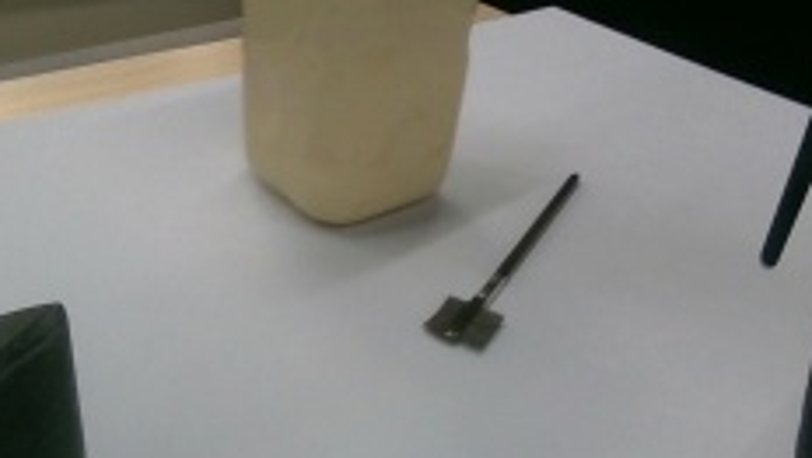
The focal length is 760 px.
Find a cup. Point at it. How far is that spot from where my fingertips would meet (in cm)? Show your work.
Where the fingertips would meet: at (434, 323), depth ≈ 11.2 cm
Cup: at (362, 1), depth ≈ 28.3 cm
Ahead = object depth − fingertip depth = 28.3 − 11.2 = 17.1 cm
Right of the fingertips ≈ -1.0 cm
Down from the fingertips ≈ -11.0 cm
Distance = √(ahead² + right² + down²) = √(17.1² + (-1.0)² + (-11.0)²) = 20.4 cm
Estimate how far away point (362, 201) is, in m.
0.341
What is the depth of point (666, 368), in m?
0.296
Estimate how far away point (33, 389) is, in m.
0.077
